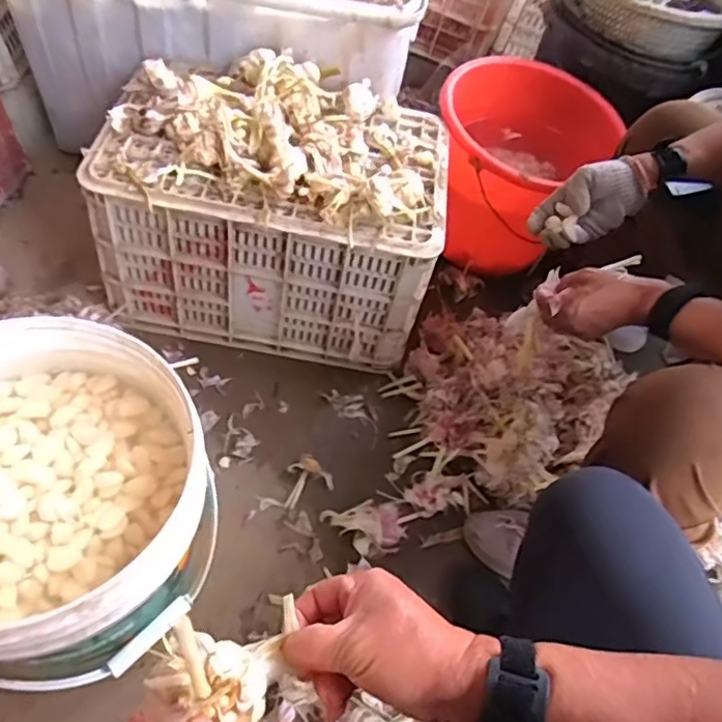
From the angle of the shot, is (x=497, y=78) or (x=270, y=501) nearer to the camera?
(x=270, y=501)

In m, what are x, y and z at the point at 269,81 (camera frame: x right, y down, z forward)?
(-0.134, -0.413, 0.924)

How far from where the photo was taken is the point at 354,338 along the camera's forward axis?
3.397 ft

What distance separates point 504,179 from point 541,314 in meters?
0.363

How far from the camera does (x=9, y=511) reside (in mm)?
572

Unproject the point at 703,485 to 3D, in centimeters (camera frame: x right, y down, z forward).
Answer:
(31.2, 11.3, 56.1)

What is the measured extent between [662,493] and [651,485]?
0.012m

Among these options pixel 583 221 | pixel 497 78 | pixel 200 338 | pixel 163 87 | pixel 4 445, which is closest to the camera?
pixel 4 445

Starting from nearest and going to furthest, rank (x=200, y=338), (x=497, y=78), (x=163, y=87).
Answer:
(x=163, y=87) < (x=200, y=338) < (x=497, y=78)

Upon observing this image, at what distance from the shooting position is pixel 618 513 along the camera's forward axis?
1.704 feet

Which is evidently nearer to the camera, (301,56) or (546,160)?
(301,56)

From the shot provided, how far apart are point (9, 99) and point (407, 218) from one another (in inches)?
32.17

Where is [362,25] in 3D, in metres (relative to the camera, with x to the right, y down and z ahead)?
(0.002, -0.502, 0.936)

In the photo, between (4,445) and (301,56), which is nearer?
(4,445)

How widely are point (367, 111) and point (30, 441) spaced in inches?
27.22

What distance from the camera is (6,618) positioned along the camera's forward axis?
535 millimetres

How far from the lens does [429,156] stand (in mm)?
957

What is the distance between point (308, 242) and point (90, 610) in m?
0.545

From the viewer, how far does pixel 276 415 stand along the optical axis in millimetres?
1014

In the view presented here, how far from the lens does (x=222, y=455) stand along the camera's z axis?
954 millimetres

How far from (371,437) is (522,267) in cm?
43.7

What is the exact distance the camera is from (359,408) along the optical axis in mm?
1038

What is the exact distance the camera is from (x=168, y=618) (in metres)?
0.688
